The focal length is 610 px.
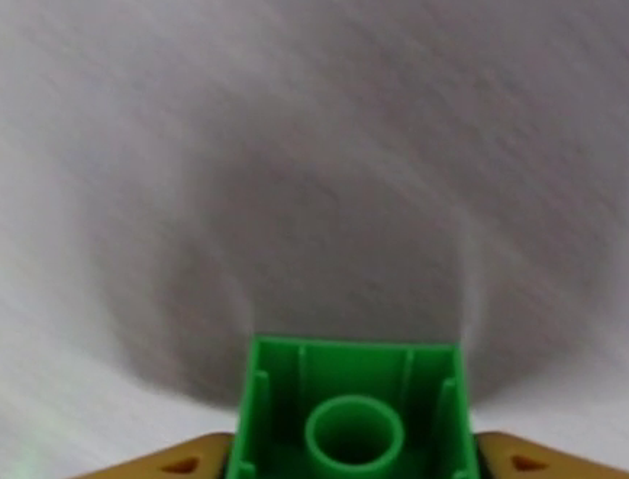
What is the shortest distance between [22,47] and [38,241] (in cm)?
3.0

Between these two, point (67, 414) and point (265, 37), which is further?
point (67, 414)

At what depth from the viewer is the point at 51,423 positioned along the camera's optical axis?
0.113m

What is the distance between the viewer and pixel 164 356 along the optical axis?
0.316 ft

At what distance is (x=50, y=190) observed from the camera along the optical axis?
0.079 meters

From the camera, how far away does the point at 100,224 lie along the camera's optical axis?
8.2 cm

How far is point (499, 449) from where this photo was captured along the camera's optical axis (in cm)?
8.3

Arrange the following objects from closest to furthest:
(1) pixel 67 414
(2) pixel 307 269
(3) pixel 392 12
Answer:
(3) pixel 392 12 < (2) pixel 307 269 < (1) pixel 67 414

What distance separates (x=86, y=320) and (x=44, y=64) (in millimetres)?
42

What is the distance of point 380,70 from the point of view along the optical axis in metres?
0.067

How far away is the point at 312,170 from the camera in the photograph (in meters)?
0.075

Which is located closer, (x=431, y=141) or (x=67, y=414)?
(x=431, y=141)

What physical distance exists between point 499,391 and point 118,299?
0.063 metres

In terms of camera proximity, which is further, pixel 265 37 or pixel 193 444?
pixel 193 444

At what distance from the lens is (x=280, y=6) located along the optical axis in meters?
0.063

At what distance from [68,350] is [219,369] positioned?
2.7 cm

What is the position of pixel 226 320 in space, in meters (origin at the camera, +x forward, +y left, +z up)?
(0.090, 0.013, -0.012)

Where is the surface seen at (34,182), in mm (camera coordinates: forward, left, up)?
(78, 39, 7)

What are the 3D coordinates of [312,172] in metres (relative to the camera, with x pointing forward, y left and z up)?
(0.075, 0.000, 0.008)

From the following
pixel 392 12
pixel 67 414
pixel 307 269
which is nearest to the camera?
pixel 392 12

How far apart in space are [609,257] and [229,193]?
5.3 cm

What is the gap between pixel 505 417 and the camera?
101 mm
